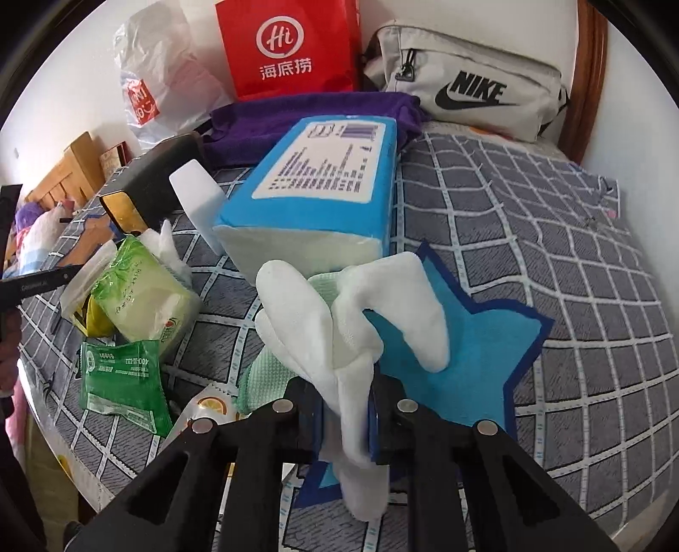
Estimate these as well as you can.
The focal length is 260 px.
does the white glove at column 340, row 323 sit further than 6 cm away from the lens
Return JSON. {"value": true}
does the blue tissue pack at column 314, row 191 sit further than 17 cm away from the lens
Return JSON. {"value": false}
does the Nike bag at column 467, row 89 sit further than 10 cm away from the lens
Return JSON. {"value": true}
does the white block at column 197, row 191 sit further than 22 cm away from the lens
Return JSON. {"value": false}
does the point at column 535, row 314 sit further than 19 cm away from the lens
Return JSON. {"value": false}
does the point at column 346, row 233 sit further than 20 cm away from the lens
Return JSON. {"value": false}
